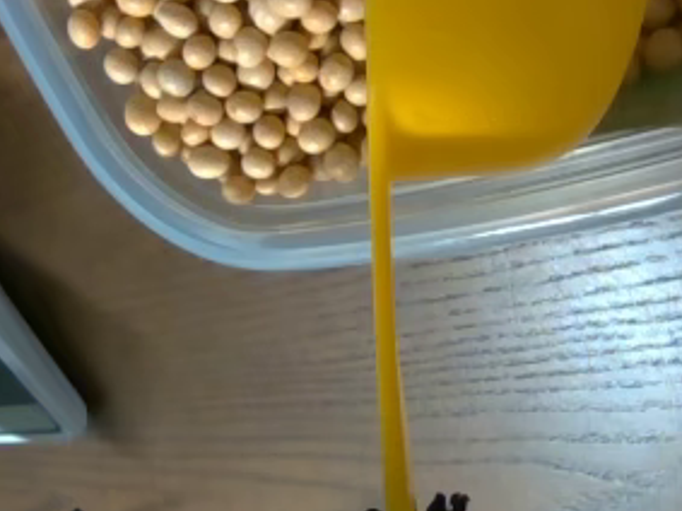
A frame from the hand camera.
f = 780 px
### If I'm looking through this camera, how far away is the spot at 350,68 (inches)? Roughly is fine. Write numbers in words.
Six inches

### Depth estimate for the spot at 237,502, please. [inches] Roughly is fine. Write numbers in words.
Thirteen inches

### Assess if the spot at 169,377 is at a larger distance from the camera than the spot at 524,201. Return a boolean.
True

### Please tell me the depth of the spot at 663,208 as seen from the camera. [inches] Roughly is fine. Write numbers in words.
Four inches

